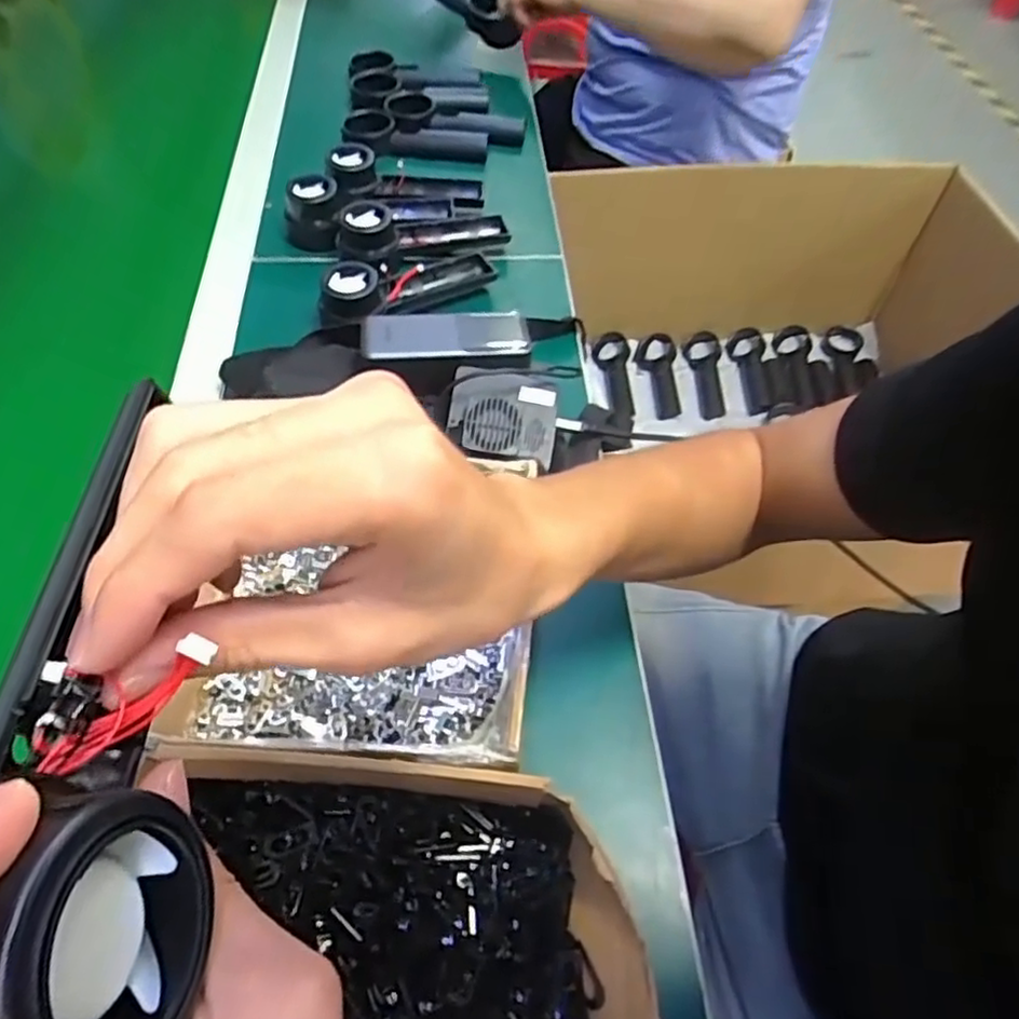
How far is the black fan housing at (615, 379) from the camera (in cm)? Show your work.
Edge pixels: (613, 332), (619, 417)
Actual size ≈ 13.1 cm
Size in the image = √((619 - 613)² + (417 - 332)²) = 85 px
Focal length ≈ 700 px
Distance = focal length × actual size / size in the image = 700 × 13.1 / 85 = 107.9 cm
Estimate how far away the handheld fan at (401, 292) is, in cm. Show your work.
Edge pixels: (320, 295), (495, 269)
Actual size ≈ 15.5 cm
Size in the image = √((495 - 320)² + (295 - 269)²) = 177 px
Distance = focal length × actual size / size in the image = 700 × 15.5 / 177 = 61.3 cm
